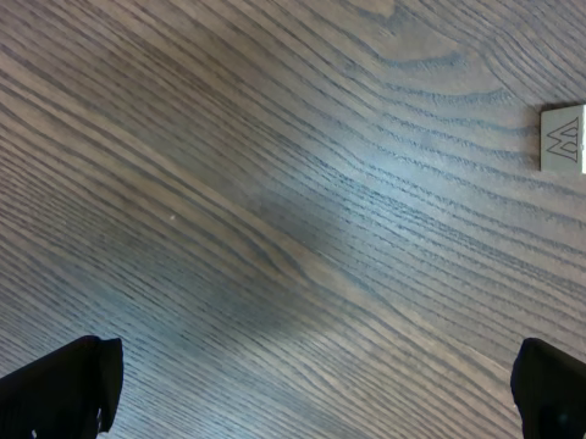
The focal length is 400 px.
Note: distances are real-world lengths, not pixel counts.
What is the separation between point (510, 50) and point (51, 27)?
220 mm

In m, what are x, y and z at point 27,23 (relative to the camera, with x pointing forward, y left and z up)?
(0.181, 0.120, 0.089)

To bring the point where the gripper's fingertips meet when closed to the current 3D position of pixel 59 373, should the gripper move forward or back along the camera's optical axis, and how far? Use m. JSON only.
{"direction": "back", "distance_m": 0.019}

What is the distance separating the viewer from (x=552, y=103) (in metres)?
0.200

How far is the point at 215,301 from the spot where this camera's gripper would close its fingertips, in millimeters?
115

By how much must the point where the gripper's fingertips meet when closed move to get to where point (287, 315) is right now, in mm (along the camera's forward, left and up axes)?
(111, 4, -16)

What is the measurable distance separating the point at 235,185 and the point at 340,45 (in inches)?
3.34

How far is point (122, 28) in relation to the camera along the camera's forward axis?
0.184 meters

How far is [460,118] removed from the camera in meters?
0.198

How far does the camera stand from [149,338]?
203 millimetres

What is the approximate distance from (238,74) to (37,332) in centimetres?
16.1

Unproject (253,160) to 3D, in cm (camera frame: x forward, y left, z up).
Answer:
(19.5, 1.9, 2.9)

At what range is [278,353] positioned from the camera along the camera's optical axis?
208mm

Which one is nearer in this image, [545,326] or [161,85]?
[161,85]

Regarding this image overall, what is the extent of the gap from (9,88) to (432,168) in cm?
20.6

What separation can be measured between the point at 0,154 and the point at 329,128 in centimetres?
15.5

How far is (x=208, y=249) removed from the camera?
0.199 m

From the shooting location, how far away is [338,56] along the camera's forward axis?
0.191 m

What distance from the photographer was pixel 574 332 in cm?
21.9

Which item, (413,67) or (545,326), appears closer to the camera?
(413,67)

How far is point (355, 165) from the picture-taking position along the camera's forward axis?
0.651 ft

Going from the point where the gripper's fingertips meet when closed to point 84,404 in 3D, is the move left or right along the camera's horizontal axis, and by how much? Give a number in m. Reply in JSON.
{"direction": "left", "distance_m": 0.046}

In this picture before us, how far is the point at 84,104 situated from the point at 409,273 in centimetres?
18.0

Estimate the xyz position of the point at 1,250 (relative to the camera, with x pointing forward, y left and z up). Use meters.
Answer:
(0.192, 0.140, -0.015)
